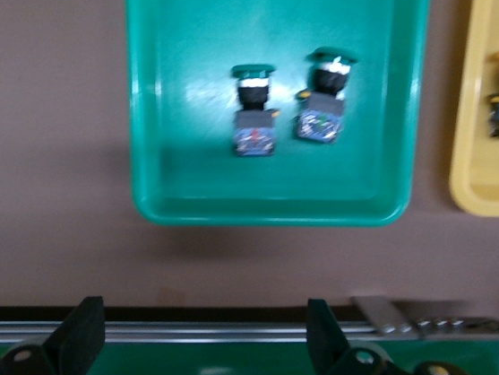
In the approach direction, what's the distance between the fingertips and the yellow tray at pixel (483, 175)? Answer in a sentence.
It's 17.5 centimeters.
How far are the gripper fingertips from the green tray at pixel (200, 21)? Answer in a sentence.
The gap is 25.2 centimeters.
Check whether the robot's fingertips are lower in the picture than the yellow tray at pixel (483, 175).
Yes.
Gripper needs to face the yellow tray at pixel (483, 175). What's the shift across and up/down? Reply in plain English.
25.8 centimeters to the right and 4.6 centimeters up to line up with the yellow tray at pixel (483, 175).
